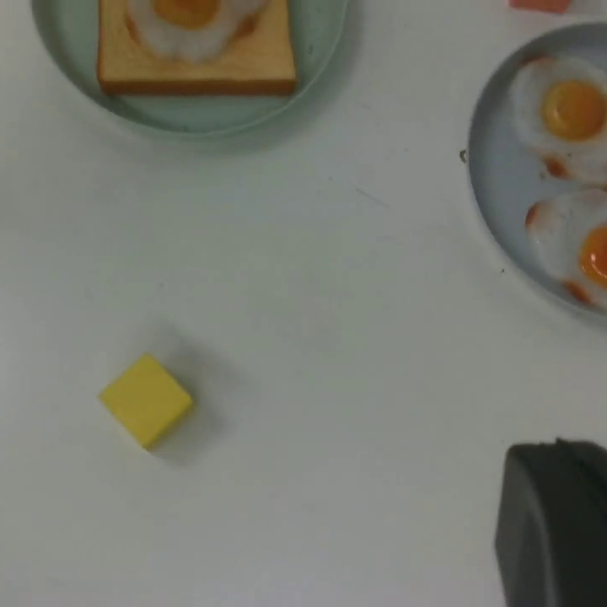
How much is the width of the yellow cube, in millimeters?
~35mm
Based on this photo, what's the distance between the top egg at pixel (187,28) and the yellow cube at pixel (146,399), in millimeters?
~218mm
